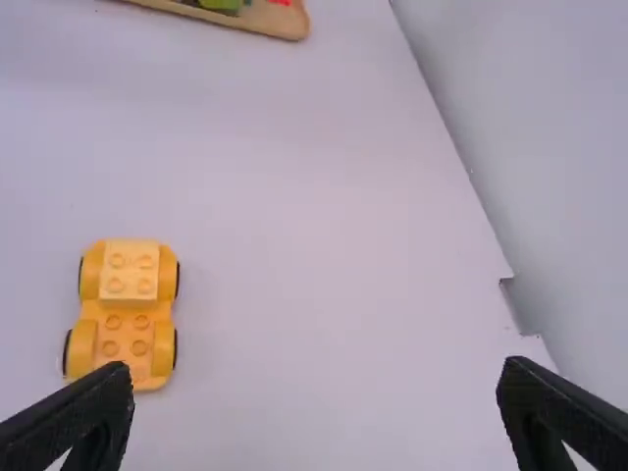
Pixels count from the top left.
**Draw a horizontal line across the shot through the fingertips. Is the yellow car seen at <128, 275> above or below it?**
Above.

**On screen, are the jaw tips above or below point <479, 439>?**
Above.

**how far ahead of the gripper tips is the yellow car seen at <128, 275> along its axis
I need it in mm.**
128 millimetres.

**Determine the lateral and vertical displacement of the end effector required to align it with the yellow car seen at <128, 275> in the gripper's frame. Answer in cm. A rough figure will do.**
11 centimetres to the left; 5 centimetres down.

